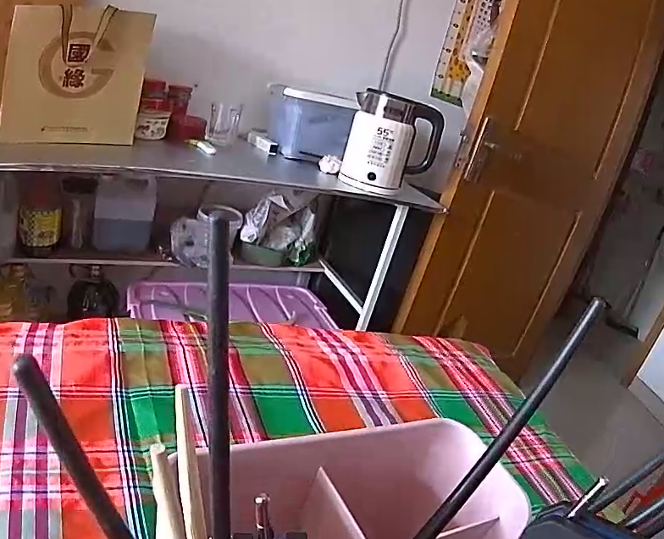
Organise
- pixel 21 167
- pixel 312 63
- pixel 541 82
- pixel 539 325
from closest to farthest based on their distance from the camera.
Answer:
pixel 21 167 → pixel 541 82 → pixel 312 63 → pixel 539 325

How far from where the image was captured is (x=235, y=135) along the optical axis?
1.400 meters

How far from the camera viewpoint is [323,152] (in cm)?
135.6

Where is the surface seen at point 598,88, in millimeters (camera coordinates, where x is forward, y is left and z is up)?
(1413, -821, 616)

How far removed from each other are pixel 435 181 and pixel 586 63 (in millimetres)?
615

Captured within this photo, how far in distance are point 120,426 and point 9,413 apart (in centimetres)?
8.7

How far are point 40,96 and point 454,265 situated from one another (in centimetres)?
112.3

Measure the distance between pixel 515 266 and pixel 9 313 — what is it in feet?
4.825

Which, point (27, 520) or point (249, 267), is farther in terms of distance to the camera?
point (249, 267)

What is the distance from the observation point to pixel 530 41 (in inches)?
47.00

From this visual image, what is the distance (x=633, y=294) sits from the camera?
3602mm

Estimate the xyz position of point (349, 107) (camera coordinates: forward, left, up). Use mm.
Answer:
(1296, -51, 422)

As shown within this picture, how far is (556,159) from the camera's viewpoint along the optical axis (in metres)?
1.461

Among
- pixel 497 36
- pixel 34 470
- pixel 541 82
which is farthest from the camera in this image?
pixel 541 82

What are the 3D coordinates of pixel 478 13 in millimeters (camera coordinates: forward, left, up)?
(1588, -506, 904)

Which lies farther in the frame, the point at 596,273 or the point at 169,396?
the point at 596,273

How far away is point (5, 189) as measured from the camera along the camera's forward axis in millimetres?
1105

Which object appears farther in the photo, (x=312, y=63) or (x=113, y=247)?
(x=312, y=63)

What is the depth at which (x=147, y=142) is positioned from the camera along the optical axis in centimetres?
116.8

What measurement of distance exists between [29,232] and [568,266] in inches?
68.58

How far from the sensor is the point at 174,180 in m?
1.415

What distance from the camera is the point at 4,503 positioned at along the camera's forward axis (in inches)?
9.80

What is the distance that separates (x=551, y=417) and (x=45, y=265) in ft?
6.488
